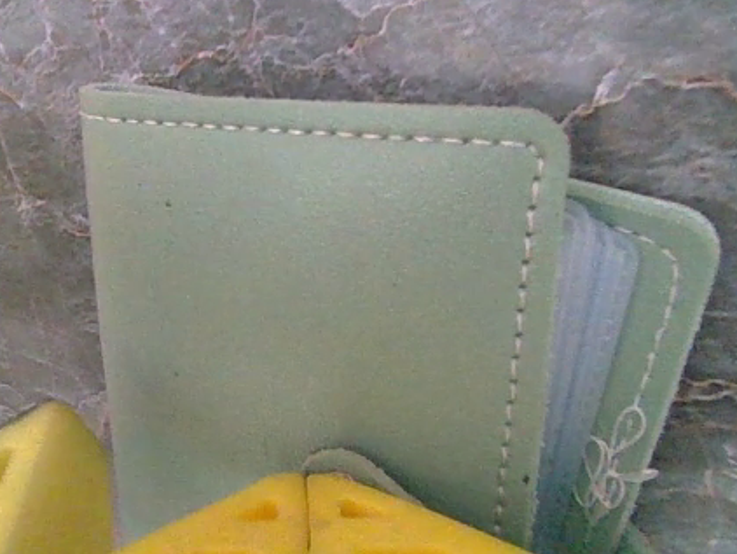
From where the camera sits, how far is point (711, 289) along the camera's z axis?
0.260 feet

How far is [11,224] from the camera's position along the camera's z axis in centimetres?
12.8

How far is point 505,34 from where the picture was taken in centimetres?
7.8

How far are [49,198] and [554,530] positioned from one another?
9.9cm

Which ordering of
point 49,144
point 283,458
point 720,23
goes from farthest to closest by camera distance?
point 49,144 > point 283,458 > point 720,23

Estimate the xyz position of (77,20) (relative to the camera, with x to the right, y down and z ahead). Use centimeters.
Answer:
(-4.6, -4.1, 10.3)

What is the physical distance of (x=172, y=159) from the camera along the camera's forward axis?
0.084 m

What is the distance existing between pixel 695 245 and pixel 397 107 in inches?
1.35

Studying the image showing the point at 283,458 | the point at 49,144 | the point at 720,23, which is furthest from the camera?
the point at 49,144

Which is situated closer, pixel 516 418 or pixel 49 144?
pixel 516 418

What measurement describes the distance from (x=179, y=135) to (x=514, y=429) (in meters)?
0.053

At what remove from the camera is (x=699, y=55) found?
0.071 meters

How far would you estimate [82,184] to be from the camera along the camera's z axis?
11.6cm

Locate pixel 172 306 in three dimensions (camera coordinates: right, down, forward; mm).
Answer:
(-27, 4, 91)

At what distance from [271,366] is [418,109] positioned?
0.124ft

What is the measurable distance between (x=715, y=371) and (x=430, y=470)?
35mm

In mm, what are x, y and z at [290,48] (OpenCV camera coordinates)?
(-10, -31, 90)

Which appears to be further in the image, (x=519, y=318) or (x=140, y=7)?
(x=140, y=7)

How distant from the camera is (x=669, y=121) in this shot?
75mm

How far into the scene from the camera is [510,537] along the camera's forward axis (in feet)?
0.277

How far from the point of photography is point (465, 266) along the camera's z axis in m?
0.075

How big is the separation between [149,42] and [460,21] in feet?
0.158
